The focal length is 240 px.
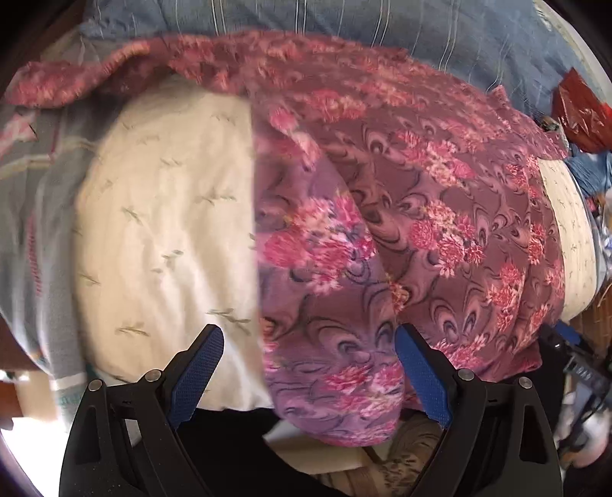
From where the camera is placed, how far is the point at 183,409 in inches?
2.39

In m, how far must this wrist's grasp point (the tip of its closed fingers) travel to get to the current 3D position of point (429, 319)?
0.079

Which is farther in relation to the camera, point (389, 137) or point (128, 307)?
point (389, 137)

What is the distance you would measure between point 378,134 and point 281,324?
0.564 feet

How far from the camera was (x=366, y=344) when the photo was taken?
4.35 inches

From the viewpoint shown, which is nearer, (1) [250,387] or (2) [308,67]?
(1) [250,387]

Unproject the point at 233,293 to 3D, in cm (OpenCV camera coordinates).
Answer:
(-4.3, 2.0, 13.2)

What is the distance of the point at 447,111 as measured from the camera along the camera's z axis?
22.5 cm

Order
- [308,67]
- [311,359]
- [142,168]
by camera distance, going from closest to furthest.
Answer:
[311,359] < [142,168] < [308,67]

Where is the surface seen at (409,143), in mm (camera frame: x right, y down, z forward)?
(93, -104, 181)

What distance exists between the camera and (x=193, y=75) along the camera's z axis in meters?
0.154

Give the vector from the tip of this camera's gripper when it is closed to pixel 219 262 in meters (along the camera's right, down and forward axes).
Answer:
(-0.052, -0.032, 0.005)

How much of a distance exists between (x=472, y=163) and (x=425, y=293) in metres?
0.166

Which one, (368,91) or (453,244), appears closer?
(453,244)

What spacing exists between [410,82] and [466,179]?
0.598 ft

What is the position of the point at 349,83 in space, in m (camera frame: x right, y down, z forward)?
(0.047, -0.194, 0.208)

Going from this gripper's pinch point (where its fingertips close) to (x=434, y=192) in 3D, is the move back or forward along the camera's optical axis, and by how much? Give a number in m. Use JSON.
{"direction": "forward", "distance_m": 0.034}

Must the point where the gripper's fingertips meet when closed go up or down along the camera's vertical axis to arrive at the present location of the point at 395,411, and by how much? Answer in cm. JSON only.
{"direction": "down", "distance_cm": 5.7}

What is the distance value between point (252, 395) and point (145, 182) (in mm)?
174

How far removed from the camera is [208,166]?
0.155 m

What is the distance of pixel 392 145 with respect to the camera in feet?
0.580

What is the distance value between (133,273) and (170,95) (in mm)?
206

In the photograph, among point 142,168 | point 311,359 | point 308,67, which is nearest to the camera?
point 311,359

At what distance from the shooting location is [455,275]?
0.471 ft

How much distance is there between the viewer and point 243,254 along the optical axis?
5.48 inches

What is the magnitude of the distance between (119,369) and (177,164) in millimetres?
157

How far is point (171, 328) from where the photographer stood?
12.3 centimetres
